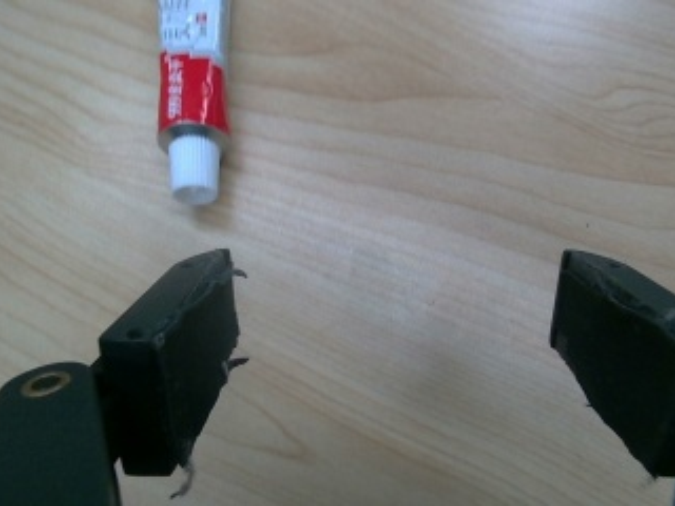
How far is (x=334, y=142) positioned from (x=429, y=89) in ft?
0.13

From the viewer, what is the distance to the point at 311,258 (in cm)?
14.5

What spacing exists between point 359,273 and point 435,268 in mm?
24

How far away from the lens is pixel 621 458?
0.13 m

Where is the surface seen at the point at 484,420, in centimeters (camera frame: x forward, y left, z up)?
(13.2, -4.3, -4.9)

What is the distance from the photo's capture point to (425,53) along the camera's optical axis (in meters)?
0.17

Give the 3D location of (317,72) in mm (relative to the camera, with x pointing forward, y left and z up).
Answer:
(164, 7, 65)

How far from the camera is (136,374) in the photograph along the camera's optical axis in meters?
0.07

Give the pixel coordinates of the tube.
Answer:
(193, 89)

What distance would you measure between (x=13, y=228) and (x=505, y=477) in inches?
6.58

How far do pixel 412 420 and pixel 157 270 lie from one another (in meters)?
0.09

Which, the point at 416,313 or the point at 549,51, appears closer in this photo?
the point at 416,313

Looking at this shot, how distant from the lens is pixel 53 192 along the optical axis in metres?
0.15

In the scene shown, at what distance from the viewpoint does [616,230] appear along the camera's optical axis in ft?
0.49

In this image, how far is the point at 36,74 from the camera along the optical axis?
0.16m

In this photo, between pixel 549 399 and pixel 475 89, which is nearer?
pixel 549 399

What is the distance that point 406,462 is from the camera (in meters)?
0.13
